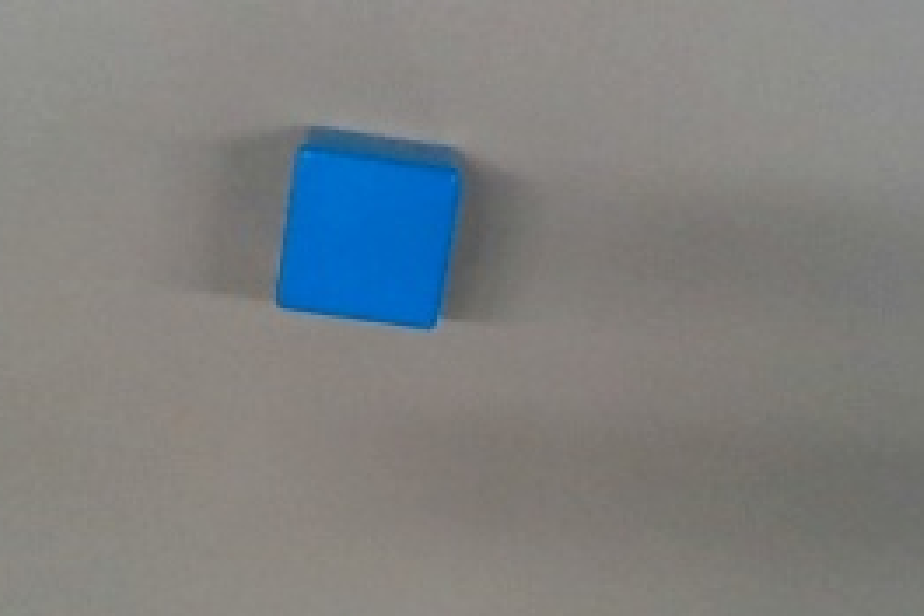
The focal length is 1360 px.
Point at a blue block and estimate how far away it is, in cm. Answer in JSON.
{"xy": [376, 197], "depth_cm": 39.9}
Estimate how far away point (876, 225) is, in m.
0.45
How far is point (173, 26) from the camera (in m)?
0.44
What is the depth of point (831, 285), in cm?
45.7
